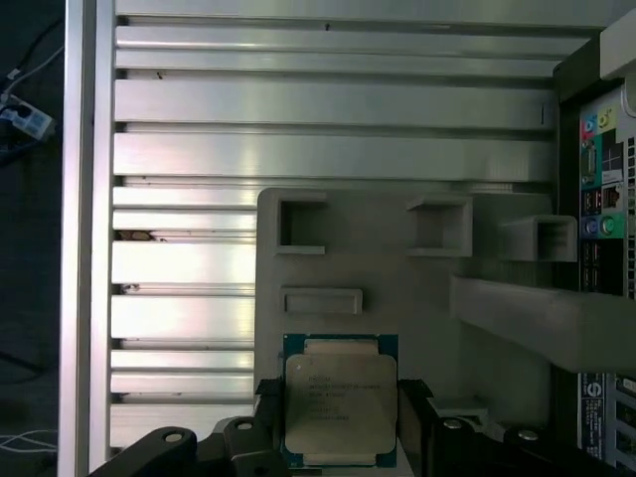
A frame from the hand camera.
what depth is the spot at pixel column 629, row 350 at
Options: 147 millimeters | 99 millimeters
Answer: 147 millimeters
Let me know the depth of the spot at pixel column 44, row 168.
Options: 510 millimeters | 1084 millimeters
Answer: 1084 millimeters
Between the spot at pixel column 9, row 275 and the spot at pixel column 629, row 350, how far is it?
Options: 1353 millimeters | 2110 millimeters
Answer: 1353 millimeters
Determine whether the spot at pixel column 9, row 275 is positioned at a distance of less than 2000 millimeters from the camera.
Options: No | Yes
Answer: Yes
